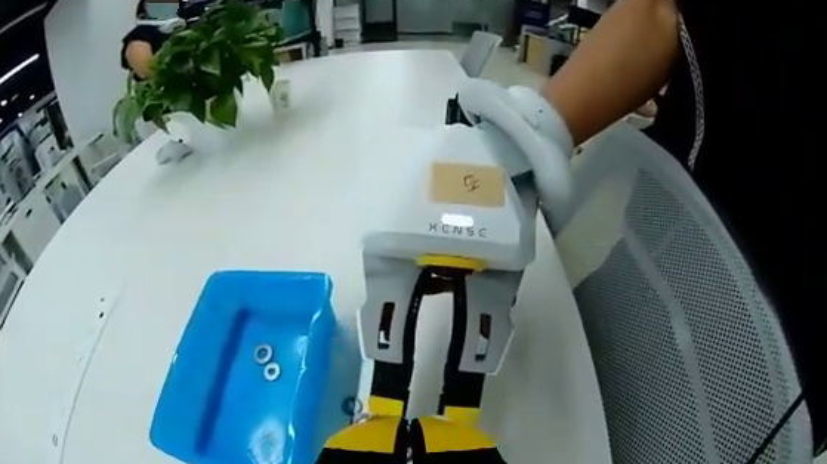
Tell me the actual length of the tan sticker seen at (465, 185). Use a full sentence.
Along its longest axis, the tan sticker seen at (465, 185) measures 24 mm.

